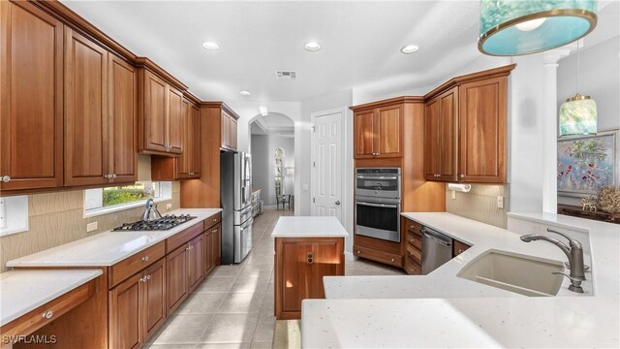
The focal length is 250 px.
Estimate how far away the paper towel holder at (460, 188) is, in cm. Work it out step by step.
Opposite edges: (447, 187), (471, 188)
Real size ≈ 29.7 cm
Size in the image = √((471 - 447)² + (188 - 187)²) = 24 px
Depth = focal length × real size / size in the image = 250 × 29.7 / 24 = 309.4 cm
